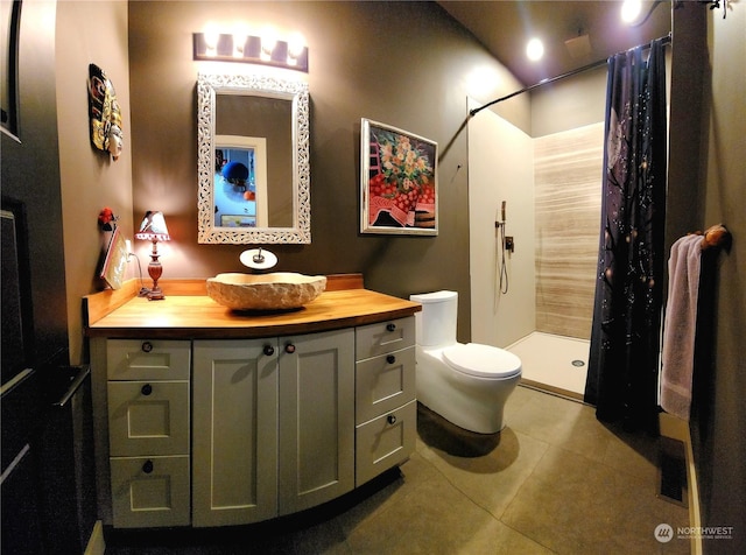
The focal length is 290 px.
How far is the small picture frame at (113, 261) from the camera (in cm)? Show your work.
Opposite edges: (121, 229), (106, 286)
True size ≈ 23.6 cm
Apparent size = √((121 - 106)² + (286 - 229)²) = 59 px
Depth = focal length · true size / apparent size = 290 · 23.6 / 59 = 116.0 cm
